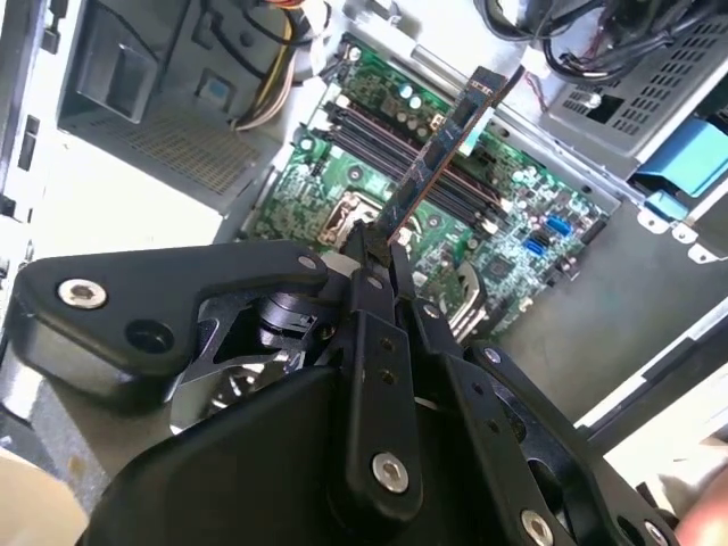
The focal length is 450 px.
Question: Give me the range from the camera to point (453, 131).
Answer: 14.6 centimetres from the camera.

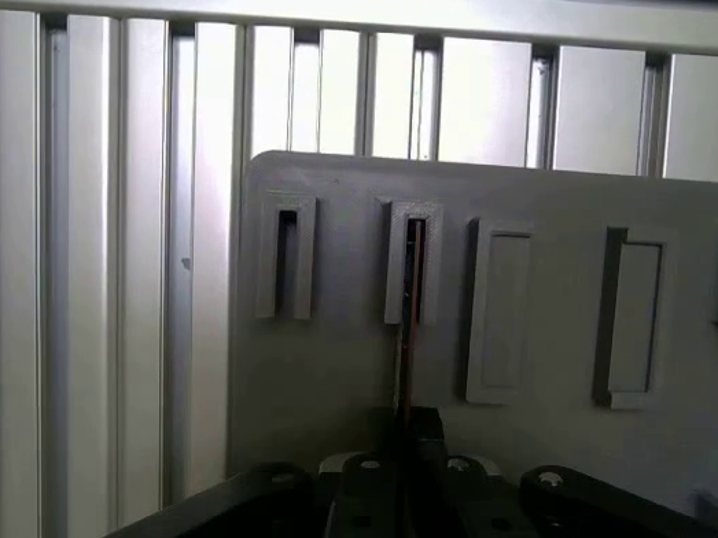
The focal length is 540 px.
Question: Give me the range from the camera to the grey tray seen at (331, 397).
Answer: 17.4 centimetres from the camera.

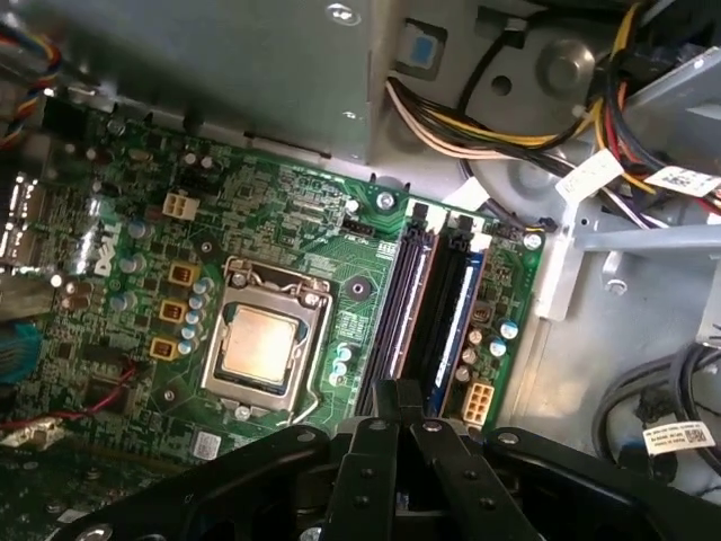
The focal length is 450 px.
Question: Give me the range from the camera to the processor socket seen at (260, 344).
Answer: 21.0 centimetres from the camera.

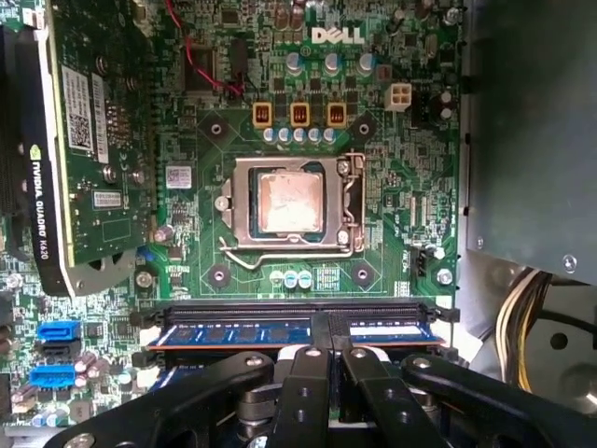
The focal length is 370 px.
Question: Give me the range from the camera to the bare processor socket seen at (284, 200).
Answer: 18.5 centimetres from the camera.

